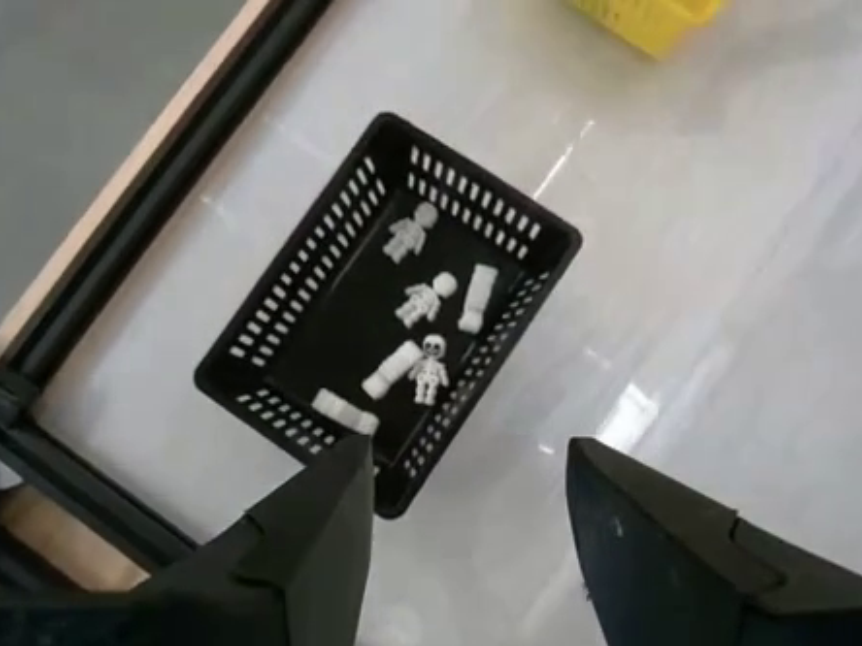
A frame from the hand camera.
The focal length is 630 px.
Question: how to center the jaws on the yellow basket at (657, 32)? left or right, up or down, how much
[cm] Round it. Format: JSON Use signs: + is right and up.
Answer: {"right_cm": 11, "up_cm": 10}

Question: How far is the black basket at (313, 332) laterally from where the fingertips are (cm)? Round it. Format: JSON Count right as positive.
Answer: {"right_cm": -6}

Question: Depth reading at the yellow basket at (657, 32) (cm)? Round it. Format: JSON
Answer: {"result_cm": 32}

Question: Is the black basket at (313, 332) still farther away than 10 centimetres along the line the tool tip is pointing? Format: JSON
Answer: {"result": true}

